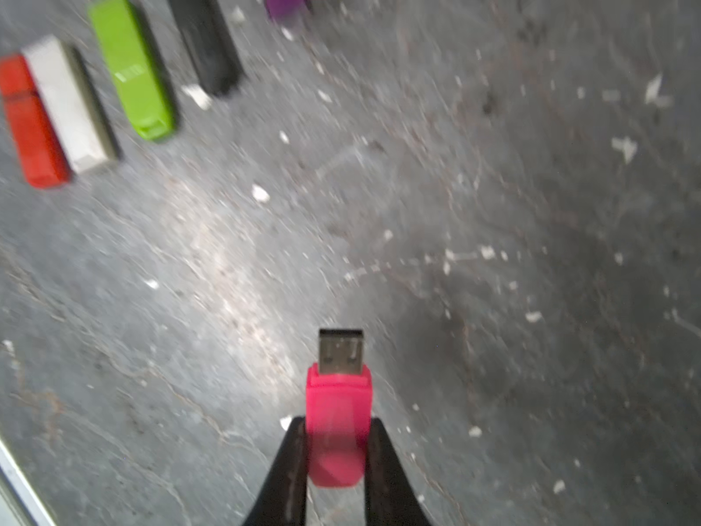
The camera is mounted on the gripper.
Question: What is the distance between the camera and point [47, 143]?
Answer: 13.6 cm.

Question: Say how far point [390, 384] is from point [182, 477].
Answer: 12.7 cm.

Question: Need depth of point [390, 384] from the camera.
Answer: 15.5 cm.

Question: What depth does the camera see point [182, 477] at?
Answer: 16.2 cm.

